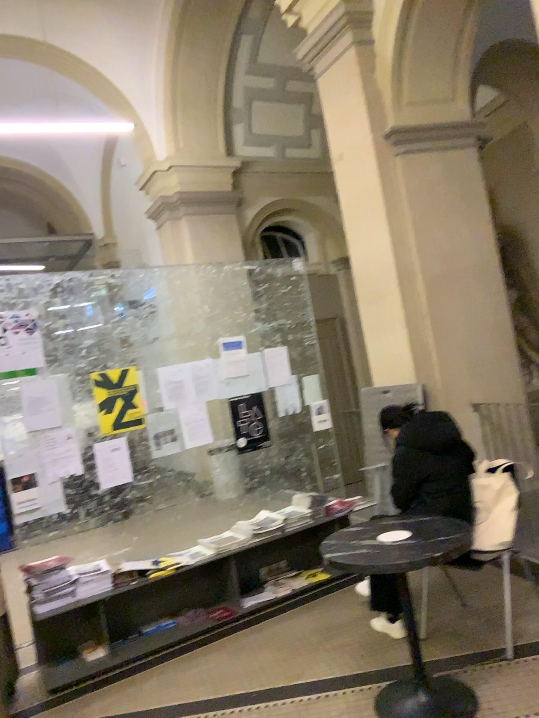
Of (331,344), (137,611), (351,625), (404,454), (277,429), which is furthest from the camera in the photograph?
(331,344)

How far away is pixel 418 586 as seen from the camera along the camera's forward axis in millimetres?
3482

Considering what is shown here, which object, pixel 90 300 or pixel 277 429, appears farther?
pixel 277 429

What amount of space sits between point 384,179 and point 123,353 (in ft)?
7.94

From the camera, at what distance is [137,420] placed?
13.2ft

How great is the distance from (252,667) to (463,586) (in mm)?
1355

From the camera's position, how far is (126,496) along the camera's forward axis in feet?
12.9

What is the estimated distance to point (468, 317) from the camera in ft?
15.5

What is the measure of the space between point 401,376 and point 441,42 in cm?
264

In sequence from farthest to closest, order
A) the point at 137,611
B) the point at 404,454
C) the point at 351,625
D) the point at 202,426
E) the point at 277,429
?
the point at 277,429 > the point at 202,426 > the point at 137,611 > the point at 351,625 > the point at 404,454

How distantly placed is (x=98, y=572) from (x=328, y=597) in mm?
1449

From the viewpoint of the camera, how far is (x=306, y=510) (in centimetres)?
434

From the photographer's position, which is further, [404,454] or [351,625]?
[351,625]

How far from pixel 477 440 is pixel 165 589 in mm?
2557

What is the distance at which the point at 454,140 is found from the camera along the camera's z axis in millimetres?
4770

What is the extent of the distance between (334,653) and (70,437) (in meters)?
2.03

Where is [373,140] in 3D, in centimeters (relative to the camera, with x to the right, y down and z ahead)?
(83, -167, 472)

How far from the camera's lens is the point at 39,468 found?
3.68 metres

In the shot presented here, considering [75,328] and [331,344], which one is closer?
[75,328]

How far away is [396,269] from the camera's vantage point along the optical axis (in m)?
4.68

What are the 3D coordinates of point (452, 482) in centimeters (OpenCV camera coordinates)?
(91, 65, 296)

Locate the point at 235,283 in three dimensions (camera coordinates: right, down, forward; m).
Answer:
(-0.24, -0.51, 4.50)

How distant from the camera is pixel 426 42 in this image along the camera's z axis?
461 centimetres
